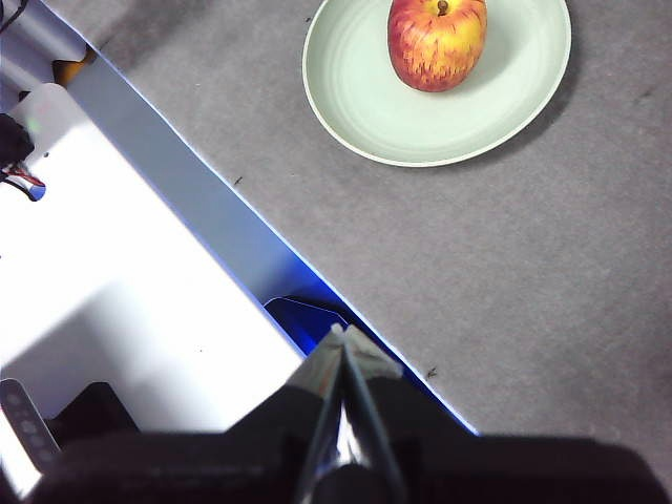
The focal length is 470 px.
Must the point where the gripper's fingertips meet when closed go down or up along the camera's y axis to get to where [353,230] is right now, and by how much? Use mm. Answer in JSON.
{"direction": "up", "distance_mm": 41}

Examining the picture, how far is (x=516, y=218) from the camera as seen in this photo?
0.338 metres

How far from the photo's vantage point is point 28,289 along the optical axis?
41.6 cm

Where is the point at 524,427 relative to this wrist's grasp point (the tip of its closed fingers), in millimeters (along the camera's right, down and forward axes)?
(115, 87, 170)

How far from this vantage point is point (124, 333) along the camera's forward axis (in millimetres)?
383

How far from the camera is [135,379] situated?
0.371 m

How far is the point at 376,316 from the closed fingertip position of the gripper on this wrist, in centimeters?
21.2

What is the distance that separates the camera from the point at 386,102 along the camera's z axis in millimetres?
385

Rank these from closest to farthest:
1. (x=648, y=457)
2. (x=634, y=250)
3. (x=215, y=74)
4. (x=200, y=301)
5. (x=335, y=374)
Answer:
(x=335, y=374) < (x=648, y=457) < (x=634, y=250) < (x=200, y=301) < (x=215, y=74)

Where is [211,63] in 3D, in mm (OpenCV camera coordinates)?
(-122, -172, 436)

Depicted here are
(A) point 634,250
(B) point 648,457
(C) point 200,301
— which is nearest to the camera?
(B) point 648,457

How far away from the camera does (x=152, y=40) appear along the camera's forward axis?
45.9cm

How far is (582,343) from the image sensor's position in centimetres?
30.8

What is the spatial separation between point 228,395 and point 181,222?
15.0 centimetres

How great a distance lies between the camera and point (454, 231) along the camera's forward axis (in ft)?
1.137

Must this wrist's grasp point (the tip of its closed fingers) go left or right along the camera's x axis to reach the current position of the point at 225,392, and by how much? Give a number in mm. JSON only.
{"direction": "left", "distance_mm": 88}

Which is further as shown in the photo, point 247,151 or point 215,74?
point 215,74

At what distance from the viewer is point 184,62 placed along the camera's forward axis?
0.443m

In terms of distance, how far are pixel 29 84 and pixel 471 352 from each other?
5.227ft

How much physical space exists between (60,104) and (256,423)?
0.493 meters

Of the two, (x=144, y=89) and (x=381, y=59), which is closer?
(x=381, y=59)

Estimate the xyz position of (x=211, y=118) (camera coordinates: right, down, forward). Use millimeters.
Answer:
(-118, -118, 421)

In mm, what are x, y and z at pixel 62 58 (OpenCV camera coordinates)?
(-894, -611, 1505)

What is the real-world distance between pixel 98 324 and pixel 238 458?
388mm

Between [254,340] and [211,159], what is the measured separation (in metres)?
0.164

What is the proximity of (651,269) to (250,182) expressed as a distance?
300 mm
